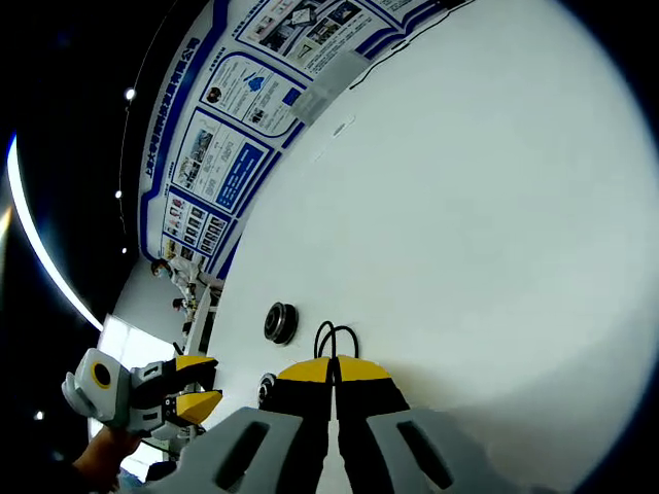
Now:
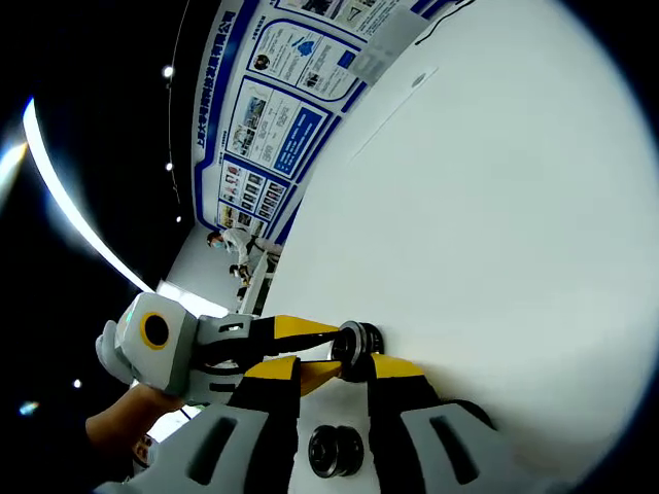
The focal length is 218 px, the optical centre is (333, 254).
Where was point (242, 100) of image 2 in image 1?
[191, 132]
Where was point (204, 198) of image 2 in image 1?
[148, 230]
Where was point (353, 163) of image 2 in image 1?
[284, 200]
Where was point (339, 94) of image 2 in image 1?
[281, 130]
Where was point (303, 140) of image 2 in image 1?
[244, 175]
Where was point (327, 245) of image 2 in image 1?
[262, 267]
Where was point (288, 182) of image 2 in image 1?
[229, 217]
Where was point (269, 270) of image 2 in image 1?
[212, 303]
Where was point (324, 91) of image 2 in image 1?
[268, 127]
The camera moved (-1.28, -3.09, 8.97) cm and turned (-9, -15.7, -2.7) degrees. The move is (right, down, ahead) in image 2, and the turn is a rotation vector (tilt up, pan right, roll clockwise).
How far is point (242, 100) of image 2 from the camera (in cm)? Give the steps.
Same point in image 1: (191, 132)
Lens distortion: too large to triangulate
Depth by eye ≈ 178.3 cm
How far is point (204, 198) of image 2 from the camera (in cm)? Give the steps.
Same point in image 1: (148, 230)
Lens distortion: too large to triangulate
Depth by eye ≈ 336.4 cm
